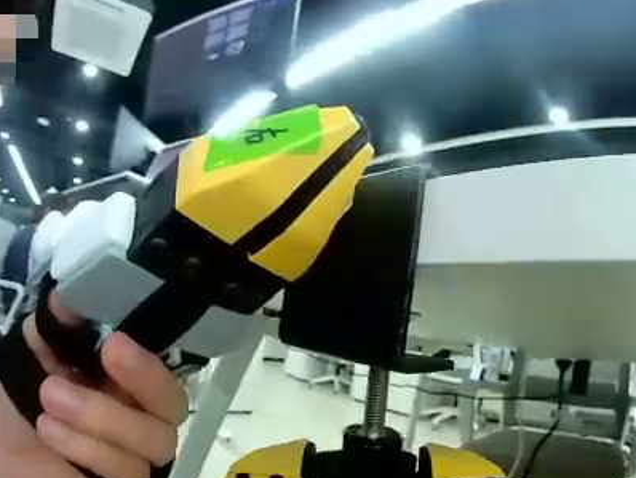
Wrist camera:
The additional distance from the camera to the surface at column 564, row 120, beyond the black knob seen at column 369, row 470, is 93 inches.
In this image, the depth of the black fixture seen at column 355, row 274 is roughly 4 inches.
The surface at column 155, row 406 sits 4 inches from the camera.
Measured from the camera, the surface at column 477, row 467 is 3 inches away.
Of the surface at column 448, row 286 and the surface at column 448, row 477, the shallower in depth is the surface at column 448, row 477.
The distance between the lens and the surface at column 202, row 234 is 3 inches.
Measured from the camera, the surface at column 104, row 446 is 3 inches away.
